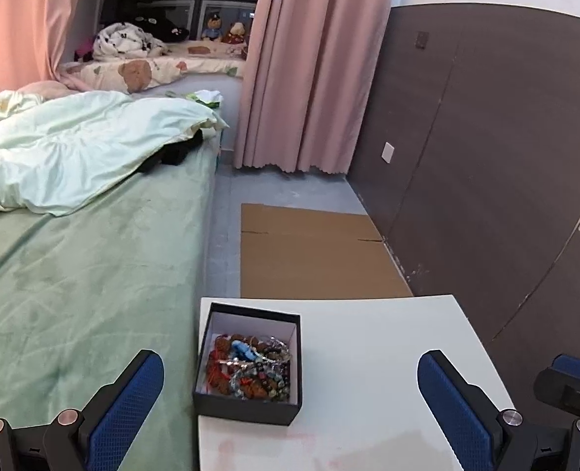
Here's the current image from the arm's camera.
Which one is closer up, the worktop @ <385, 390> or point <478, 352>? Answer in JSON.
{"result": "worktop @ <385, 390>"}

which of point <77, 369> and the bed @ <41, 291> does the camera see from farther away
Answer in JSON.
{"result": "bed @ <41, 291>"}

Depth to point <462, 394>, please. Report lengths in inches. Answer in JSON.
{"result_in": 2.8}

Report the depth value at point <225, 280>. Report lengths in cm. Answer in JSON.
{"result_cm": 105.7}

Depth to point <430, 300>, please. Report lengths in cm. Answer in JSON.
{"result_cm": 48.5}

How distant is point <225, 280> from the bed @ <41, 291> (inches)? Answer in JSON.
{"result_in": 29.0}

